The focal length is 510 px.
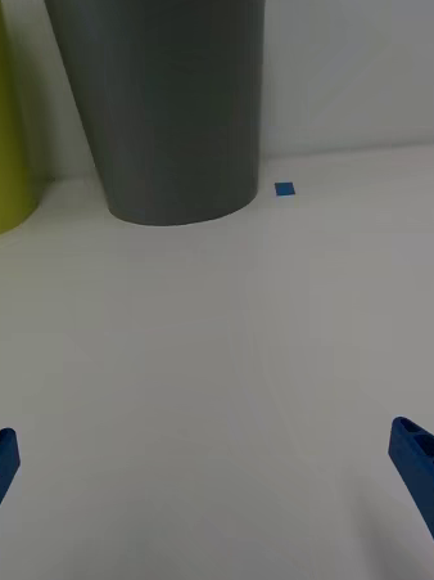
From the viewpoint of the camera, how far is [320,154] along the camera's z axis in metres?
0.61

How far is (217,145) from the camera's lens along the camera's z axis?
0.43 m

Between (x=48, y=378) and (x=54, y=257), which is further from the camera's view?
(x=54, y=257)

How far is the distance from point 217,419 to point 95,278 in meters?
0.18

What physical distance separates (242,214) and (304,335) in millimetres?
199

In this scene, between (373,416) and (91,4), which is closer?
(373,416)

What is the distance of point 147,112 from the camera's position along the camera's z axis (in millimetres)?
408

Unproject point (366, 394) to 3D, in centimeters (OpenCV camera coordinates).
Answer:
(7.7, 5.4, 26.1)

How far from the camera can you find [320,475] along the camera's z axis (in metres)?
0.22

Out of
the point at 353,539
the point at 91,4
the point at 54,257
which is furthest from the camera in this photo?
the point at 54,257

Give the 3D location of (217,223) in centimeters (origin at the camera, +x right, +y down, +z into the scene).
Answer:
(0.0, -6.1, 46.4)

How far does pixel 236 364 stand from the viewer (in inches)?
11.42

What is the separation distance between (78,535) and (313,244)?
0.28 m

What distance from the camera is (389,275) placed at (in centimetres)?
35.9

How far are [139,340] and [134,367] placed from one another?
1.04 inches

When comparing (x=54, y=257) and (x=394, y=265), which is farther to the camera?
(x=54, y=257)

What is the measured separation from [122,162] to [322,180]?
0.21 metres

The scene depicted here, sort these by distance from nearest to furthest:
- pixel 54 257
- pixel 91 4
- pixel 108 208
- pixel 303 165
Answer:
pixel 91 4, pixel 54 257, pixel 108 208, pixel 303 165

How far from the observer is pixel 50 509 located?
0.22 m

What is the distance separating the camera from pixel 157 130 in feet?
1.37

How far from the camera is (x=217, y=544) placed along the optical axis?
19.7 cm

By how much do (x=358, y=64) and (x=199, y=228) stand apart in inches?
11.15

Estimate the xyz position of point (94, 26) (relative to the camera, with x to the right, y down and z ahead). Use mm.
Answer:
(-92, -197, 373)
